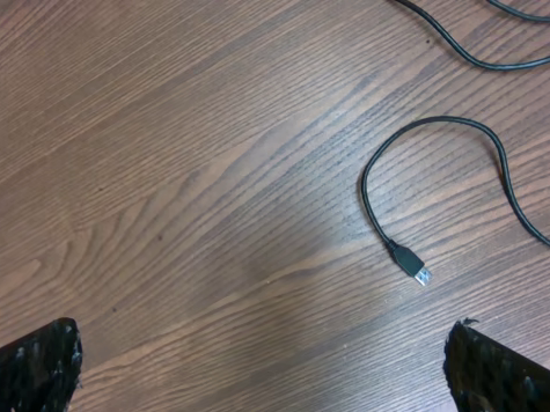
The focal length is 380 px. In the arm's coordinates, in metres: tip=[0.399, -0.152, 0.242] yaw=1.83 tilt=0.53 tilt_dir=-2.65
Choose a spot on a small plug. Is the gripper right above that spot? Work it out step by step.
Small plug: at (408, 259)
Going straight down, the gripper lands at: (303, 263)
Offset right in the image ~ 0.089 m
Offset up in the image ~ 0.005 m
Image right, in the arm's axes = (cos(yaw), sin(yaw)) = (cos(1.83), sin(1.83)) = (-0.256, 0.967)
Image up, in the arm's axes = (-sin(yaw), cos(yaw)) = (-0.967, -0.256)
Move = offset right * image right + offset up * image up = 0.089 * (-0.256, 0.967) + 0.005 * (-0.967, -0.256) = (-0.028, 0.085) m
New position = tip + move = (0.399, -0.152) + (-0.028, 0.085) = (0.371, -0.067) m
Length of the move = sqrt((-0.028)**2 + 0.085**2) = 0.089 m
Lined up (within 0.02 m)? 0.089 >= 0.02, so no
